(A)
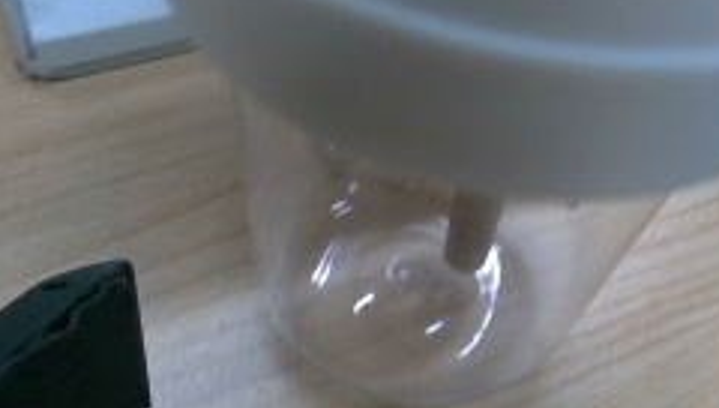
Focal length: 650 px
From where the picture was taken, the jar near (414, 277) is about 0.158 metres away.
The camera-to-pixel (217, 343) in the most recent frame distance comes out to 0.144 metres.
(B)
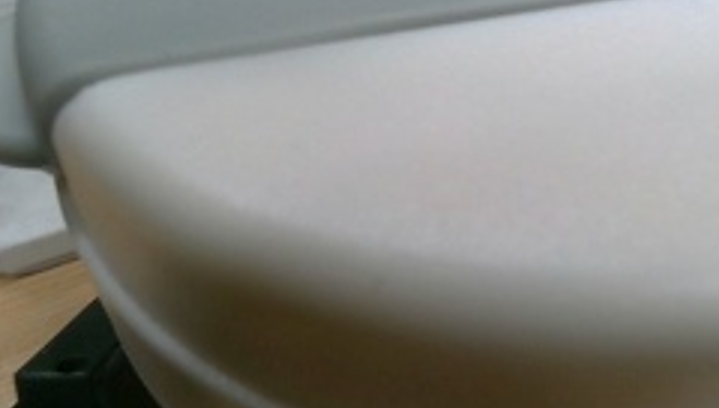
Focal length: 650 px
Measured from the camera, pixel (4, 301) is 0.181 metres away.
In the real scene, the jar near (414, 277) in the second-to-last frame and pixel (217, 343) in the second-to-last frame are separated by 0.049 metres, point to point.
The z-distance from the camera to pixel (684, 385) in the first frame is 0.145 metres.
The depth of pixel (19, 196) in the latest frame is 0.187 metres.
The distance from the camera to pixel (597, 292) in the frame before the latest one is 0.158 metres.
